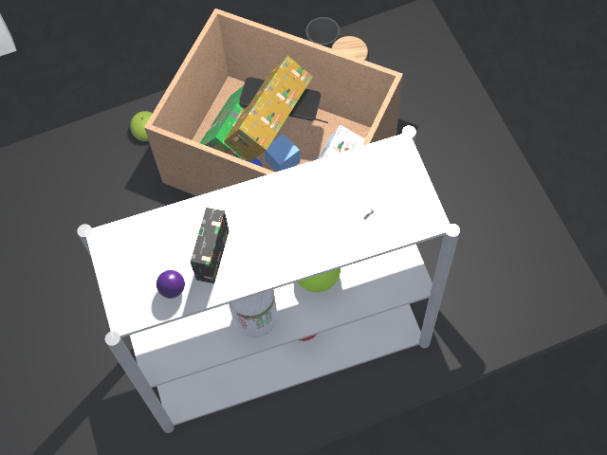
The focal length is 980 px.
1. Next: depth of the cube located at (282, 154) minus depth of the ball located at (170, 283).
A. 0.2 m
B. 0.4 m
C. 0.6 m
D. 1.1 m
C
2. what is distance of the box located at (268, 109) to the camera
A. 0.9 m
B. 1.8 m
B
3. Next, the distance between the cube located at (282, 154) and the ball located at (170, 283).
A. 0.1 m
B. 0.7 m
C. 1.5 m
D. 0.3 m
B
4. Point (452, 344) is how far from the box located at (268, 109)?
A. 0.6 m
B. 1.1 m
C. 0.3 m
A
